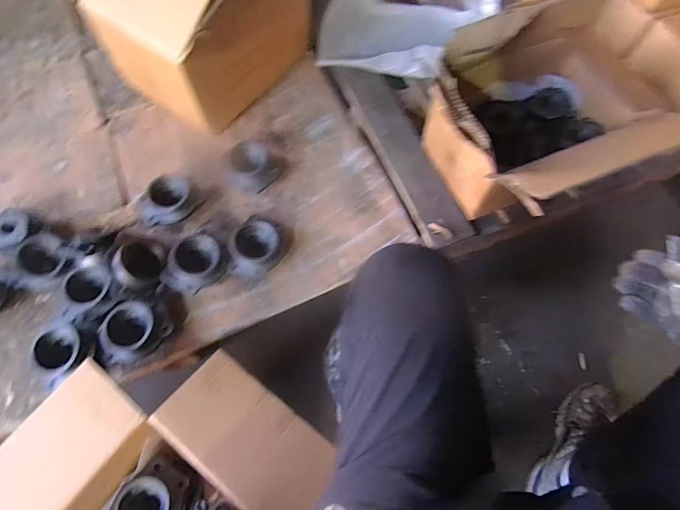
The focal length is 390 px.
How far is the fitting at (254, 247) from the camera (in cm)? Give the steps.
Edges: (258, 215), (258, 278)
Real size ≈ 12.0 cm
Size in the image = 278 - 215 = 63 px
Depth = focal length · real size / size in the image = 390 · 12.0 / 63 = 74.3 cm
